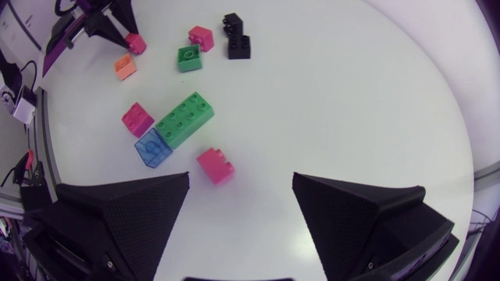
**Question:** To slide the orange brick at pixel column 123, row 65 to the horizontal centre of the photo, which way should it move, left or right? Return JSON.
**Answer:** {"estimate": "right"}

**Question:** Compared with panning left, does panning the camera right carry more or less chance of the translucent blue brick at pixel column 153, row 151 blocking the middle of the view? Return JSON.
**Answer:** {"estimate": "less"}

**Question:** Moving the orange brick at pixel column 123, row 65 the least distance sideways to touch a side border, which border, right or left, would it touch? Return JSON.
**Answer:** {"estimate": "left"}

